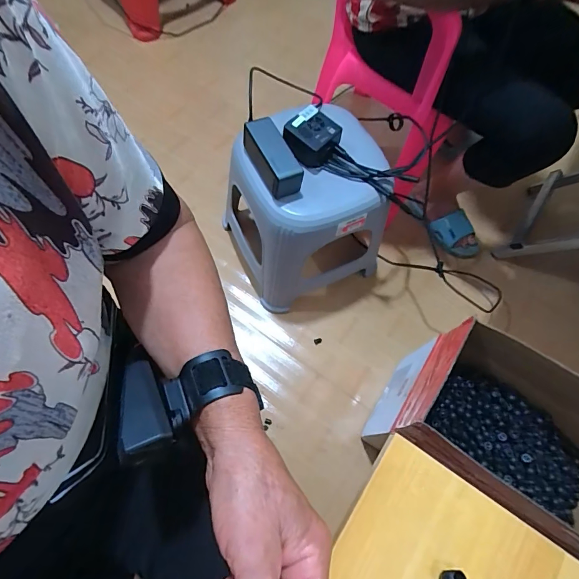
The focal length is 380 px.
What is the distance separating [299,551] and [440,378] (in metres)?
0.411

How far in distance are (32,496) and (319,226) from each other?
519 millimetres

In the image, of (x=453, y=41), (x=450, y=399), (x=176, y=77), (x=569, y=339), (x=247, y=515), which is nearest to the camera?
(x=247, y=515)

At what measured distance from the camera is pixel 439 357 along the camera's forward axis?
23.77 inches

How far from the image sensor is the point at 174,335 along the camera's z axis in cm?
28.0

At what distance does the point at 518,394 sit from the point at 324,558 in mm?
582

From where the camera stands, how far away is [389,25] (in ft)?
2.188

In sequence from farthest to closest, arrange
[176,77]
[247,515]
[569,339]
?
[176,77] > [569,339] > [247,515]

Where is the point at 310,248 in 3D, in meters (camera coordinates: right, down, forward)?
(0.040, -0.075, 0.705)

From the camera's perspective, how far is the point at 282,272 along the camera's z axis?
2.549 feet

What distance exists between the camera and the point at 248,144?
2.107ft

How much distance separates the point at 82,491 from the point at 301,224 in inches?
18.65

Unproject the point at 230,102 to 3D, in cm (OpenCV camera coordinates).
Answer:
(-18.2, -58.5, 120.6)

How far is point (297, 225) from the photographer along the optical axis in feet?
2.124

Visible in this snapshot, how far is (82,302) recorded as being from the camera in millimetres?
230

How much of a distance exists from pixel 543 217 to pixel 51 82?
1.169m

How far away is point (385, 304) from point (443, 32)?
53.3 centimetres

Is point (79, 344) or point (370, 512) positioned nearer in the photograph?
point (79, 344)

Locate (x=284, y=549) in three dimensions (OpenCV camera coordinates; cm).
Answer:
(-0.3, 14.8, 20.9)

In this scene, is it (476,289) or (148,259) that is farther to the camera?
(476,289)

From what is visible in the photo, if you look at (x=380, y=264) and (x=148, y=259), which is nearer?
(x=148, y=259)

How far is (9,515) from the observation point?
241 mm

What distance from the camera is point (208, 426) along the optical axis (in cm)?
24.3
